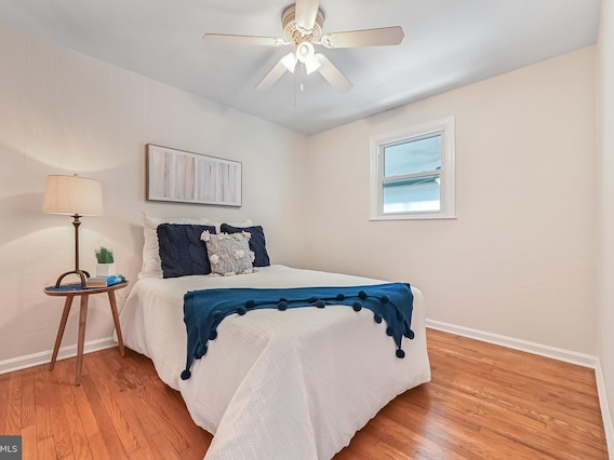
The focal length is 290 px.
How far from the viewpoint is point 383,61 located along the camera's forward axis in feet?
7.93

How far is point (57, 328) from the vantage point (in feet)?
6.96

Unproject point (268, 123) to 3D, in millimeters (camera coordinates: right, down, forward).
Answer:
(-497, -1349, 3657)

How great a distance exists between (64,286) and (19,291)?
1.17 feet

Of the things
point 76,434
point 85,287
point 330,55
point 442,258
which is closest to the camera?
point 76,434

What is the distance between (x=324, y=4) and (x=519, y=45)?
154cm

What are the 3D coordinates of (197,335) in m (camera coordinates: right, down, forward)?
(-0.56, 0.54, 1.45)

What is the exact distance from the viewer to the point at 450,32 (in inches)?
81.9

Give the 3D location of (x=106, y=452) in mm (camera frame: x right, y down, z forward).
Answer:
(-870, 966, 1213)

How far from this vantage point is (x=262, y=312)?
1.38m

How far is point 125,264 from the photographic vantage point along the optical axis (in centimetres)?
245

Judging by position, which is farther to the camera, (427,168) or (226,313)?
(427,168)

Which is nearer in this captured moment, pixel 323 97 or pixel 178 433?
pixel 178 433

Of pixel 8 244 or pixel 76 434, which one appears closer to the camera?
pixel 76 434

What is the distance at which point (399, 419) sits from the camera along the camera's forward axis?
1.53 metres

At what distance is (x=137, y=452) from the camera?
1.22 meters

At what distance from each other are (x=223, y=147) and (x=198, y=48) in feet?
3.56

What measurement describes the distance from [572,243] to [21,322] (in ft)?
13.4

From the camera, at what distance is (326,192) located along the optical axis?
3972 mm

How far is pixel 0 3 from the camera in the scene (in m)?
1.70

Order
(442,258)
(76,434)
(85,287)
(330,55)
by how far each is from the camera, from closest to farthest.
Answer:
(76,434) < (85,287) < (330,55) < (442,258)

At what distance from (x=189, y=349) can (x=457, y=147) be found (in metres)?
2.87

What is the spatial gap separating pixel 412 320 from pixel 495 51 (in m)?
2.15
